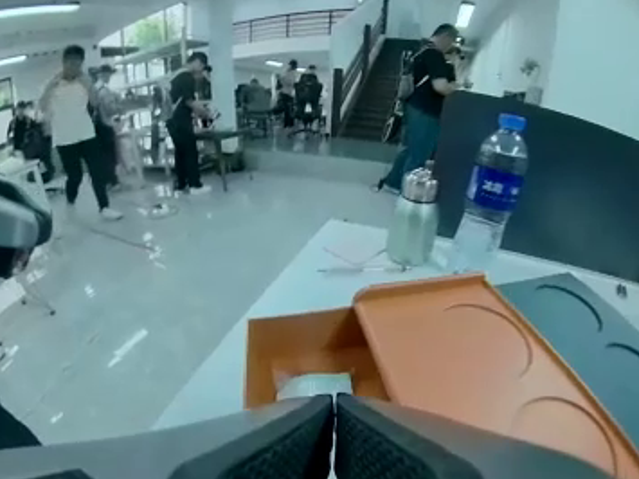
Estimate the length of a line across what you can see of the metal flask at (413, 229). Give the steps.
Actual span ~ 15.0 cm
Edges: (403, 266), (431, 165)
Apparent span = sqrt((431 - 403)**2 + (266 - 165)**2) = 105 px
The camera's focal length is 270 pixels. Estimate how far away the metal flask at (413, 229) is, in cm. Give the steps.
Depth = focal length * actual span / apparent span = 270 * 15.0 / 105 = 38.6 cm
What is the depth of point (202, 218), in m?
2.254
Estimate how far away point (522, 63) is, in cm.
193.8
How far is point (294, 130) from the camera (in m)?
4.093
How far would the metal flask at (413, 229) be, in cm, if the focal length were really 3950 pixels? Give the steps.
Depth = focal length * actual span / apparent span = 3950 * 15.0 / 105 = 564.3 cm
